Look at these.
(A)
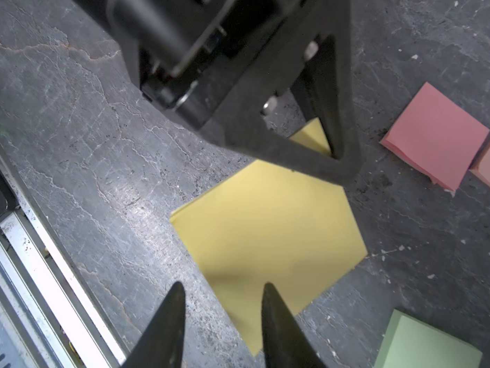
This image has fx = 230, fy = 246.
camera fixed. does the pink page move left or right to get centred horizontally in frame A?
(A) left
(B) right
(A)
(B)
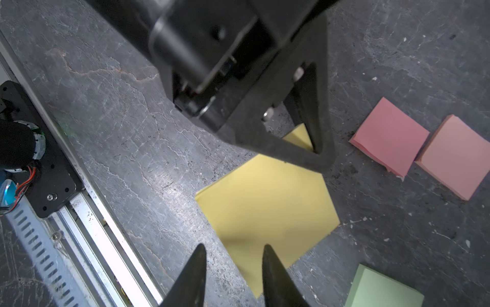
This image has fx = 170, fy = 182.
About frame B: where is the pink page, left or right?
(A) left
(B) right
(B)
